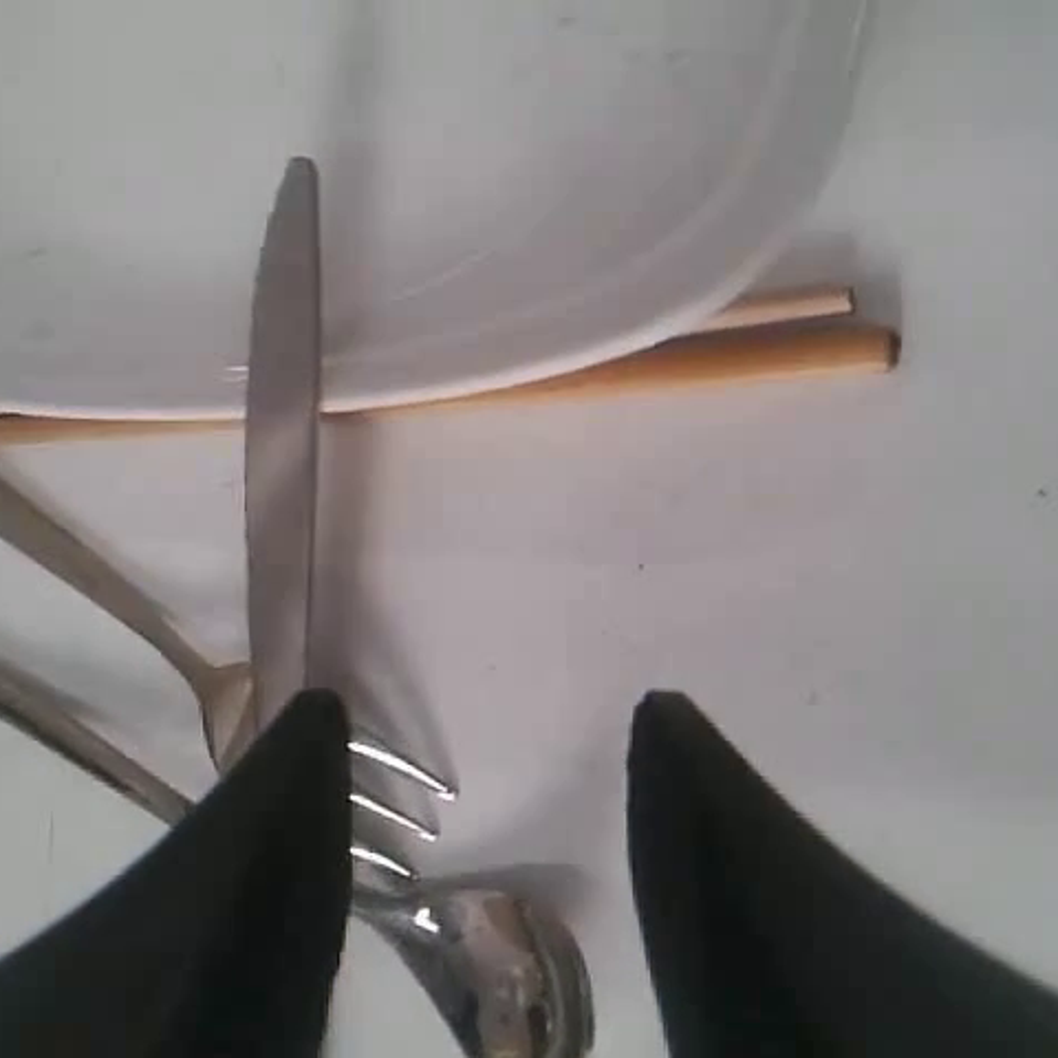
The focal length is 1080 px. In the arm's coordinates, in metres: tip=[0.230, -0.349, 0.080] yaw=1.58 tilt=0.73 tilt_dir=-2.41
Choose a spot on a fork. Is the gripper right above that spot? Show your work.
Fork: at (389, 803)
Going straight down, the gripper lands at: (680, 736)
Error right in the image: about -0.054 m
Error up in the image: about -0.014 m
Image right, in the arm's axes = (cos(yaw), sin(yaw)) = (cos(1.58), sin(1.58)) = (-0.009, 1.000)
Image up, in the arm's axes = (-sin(yaw), cos(yaw)) = (-1.000, -0.009)
Move = error right * image right + error up * image up = -0.054 * (-0.009, 1.000) + (-0.014) * (-1.000, -0.009) = (0.014, -0.054) m
Target = tip + move = (0.230, -0.349) + (0.014, -0.054) = (0.244, -0.403) m
Length of the move = sqrt(0.014^2 + (-0.054)^2) = 0.056 m
Lined up (within 0.02 m)? 0.056 >= 0.02, so no
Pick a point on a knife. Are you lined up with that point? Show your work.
Knife: at (283, 441)
Going straight down, the gripper lands at: (680, 736)
Error right in the image: about -0.070 m
Error up in the image: about 0.051 m
Image right, in the arm's axes = (cos(yaw), sin(yaw)) = (cos(1.58), sin(1.58)) = (-0.009, 1.000)
Image up, in the arm's axes = (-sin(yaw), cos(yaw)) = (-1.000, -0.009)
Move = error right * image right + error up * image up = -0.070 * (-0.009, 1.000) + 0.051 * (-1.000, -0.009) = (-0.050, -0.070) m
Target = tip + move = (0.230, -0.349) + (-0.050, -0.070) = (0.180, -0.419) m
Length of the move = sqrt((-0.050)^2 + (-0.070)^2) = 0.086 m
Lined up (within 0.02 m)? 0.086 >= 0.02, so no
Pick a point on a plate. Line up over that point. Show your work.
Plate: at (501, 179)
Going straight down, the gripper lands at: (680, 736)
Error right in the image: about -0.029 m
Error up in the image: about 0.097 m
Image right, in the arm's axes = (cos(yaw), sin(yaw)) = (cos(1.58), sin(1.58)) = (-0.009, 1.000)
Image up, in the arm's axes = (-sin(yaw), cos(yaw)) = (-1.000, -0.009)
Move = error right * image right + error up * image up = -0.029 * (-0.009, 1.000) + 0.097 * (-1.000, -0.009) = (-0.097, -0.030) m
Target = tip + move = (0.230, -0.349) + (-0.097, -0.030) = (0.133, -0.379) m
Length of the move = sqrt((-0.097)^2 + (-0.030)^2) = 0.102 m
Lined up before moving (within 0.02 m)? 0.102 >= 0.02, so no
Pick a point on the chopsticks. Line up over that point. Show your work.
Chopsticks: at (655, 364)
Going straight down, the gripper lands at: (680, 736)
Error right in the image: about -0.001 m
Error up in the image: about 0.060 m
Image right, in the arm's axes = (cos(yaw), sin(yaw)) = (cos(1.58), sin(1.58)) = (-0.009, 1.000)
Image up, in the arm's axes = (-sin(yaw), cos(yaw)) = (-1.000, -0.009)
Move = error right * image right + error up * image up = -0.001 * (-0.009, 1.000) + 0.060 * (-1.000, -0.009) = (-0.060, -0.002) m
Target = tip + move = (0.230, -0.349) + (-0.060, -0.002) = (0.170, -0.351) m
Length of the move = sqrt((-0.060)^2 + (-0.002)^2) = 0.060 m
Lined up before moving (within 0.02 m)? 0.060 >= 0.02, so no
